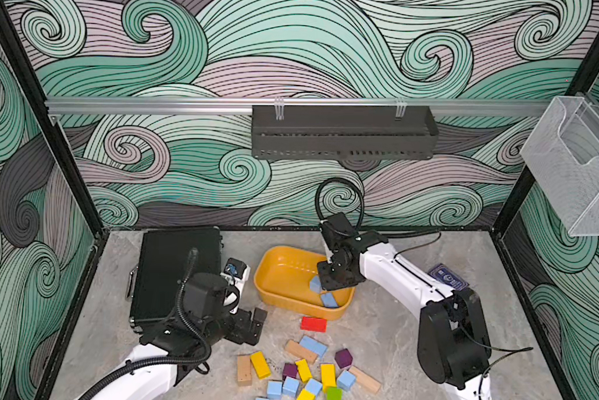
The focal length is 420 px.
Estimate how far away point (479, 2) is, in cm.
83.2
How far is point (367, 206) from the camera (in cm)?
122.7
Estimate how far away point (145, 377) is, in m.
0.54
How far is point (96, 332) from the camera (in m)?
1.02
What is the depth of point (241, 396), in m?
0.91
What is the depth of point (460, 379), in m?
0.63
